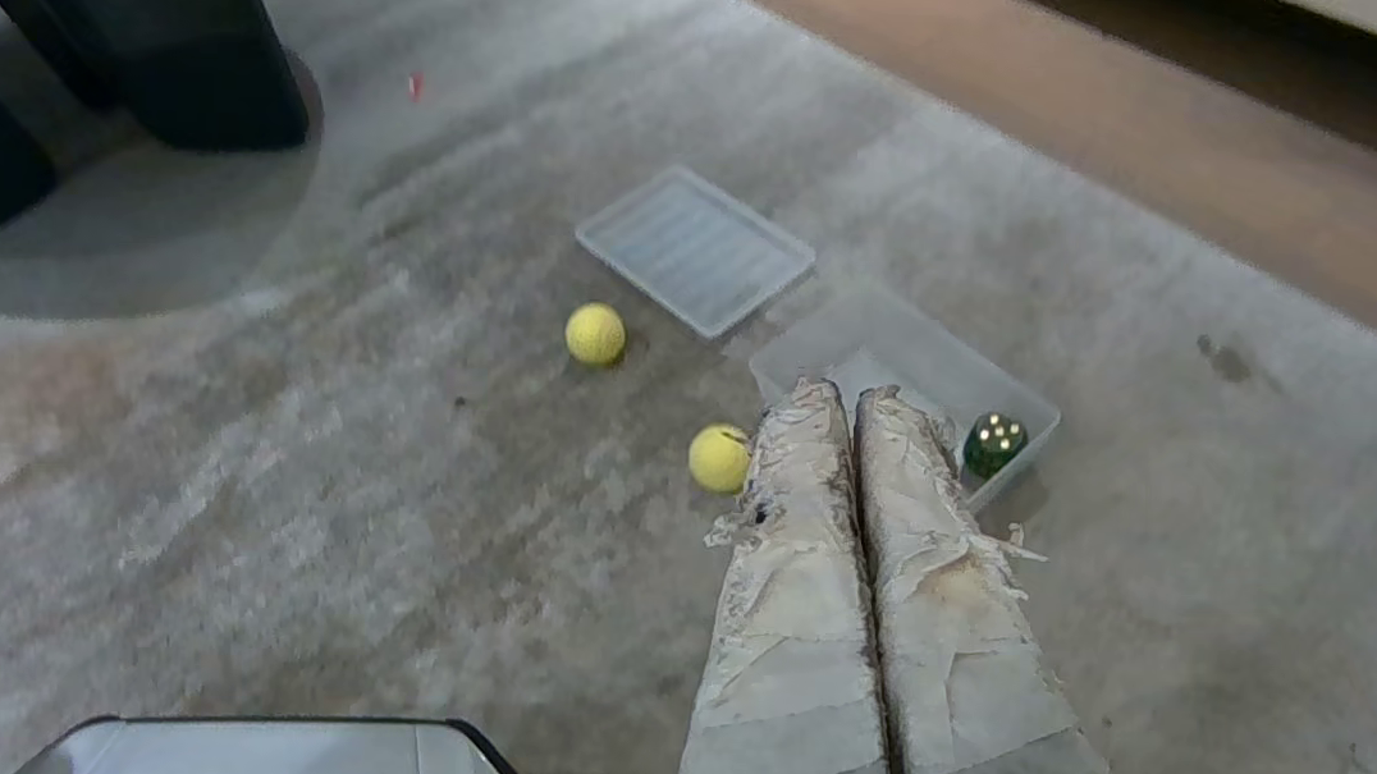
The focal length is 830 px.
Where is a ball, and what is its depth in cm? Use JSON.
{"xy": [719, 456], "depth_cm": 80.4}
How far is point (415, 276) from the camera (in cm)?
104.4
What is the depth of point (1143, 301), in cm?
96.3
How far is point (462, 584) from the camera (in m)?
0.804
